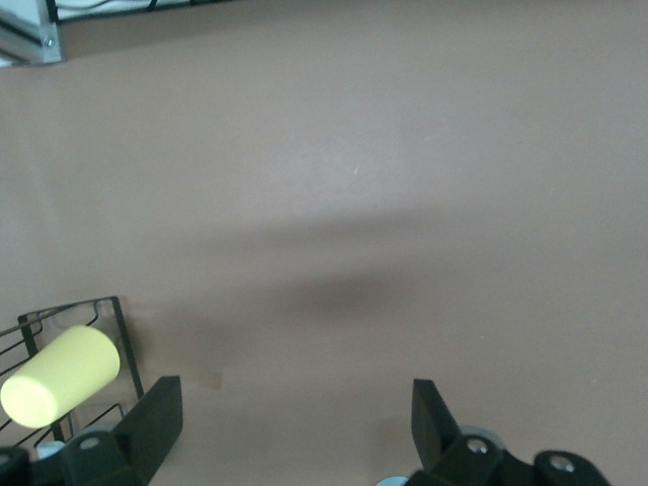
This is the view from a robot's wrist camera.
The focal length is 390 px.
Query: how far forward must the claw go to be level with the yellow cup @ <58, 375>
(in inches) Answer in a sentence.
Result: In the gripper's forward direction, the gap from the tips to the yellow cup @ <58, 375> measures 7.9 inches.
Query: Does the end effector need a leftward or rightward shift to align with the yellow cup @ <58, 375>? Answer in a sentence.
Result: In the photo, the yellow cup @ <58, 375> is found to the left of the gripper.
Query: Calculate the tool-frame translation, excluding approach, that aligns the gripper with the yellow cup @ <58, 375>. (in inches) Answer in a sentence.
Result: In the gripper's frame, pointing the fingers straight at the yellow cup @ <58, 375> calls for a shift of 9.6 inches to the left and 3.5 inches down.
